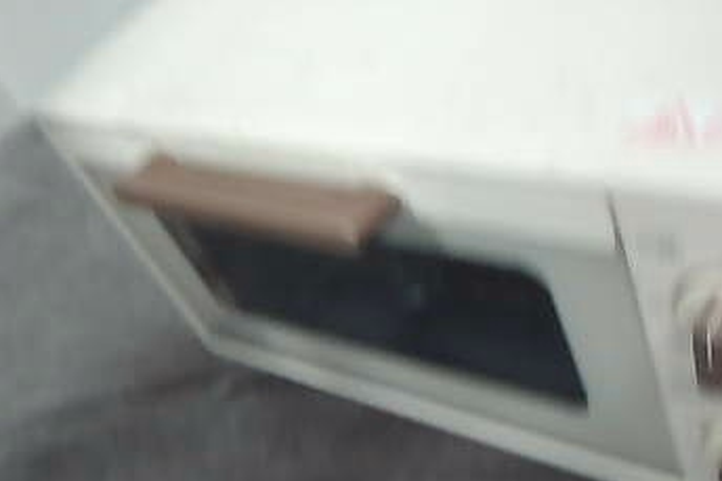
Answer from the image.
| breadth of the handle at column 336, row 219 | 2.1 cm |
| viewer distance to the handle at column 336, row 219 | 32.2 cm |
